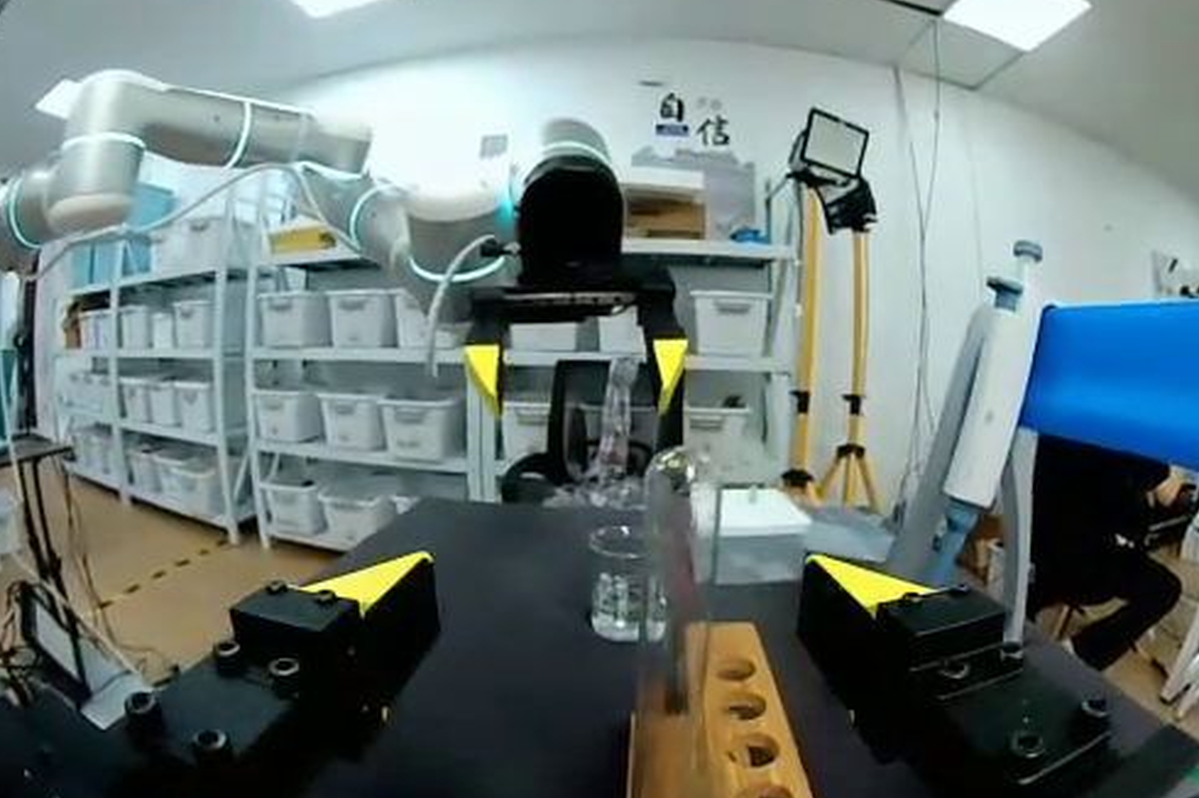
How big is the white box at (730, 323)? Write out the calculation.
Physical size ≈ 26.3 cm
Edges: (697, 322), (768, 325)
Apparent size = √((768 − 697)² + (325 − 322)²) = 71 px
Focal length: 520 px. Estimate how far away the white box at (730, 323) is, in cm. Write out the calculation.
Distance from the camera = focal length × physical size ÷ apparent size = 520 × 26.3 ÷ 71 = 192.6 cm
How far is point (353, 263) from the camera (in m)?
2.119
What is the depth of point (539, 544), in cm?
58.6
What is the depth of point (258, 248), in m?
1.899
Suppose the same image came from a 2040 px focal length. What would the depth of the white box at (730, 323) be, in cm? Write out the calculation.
Distance from the camera = focal length × physical size ÷ apparent size = 2040 × 26.3 ÷ 71 = 755.7 cm
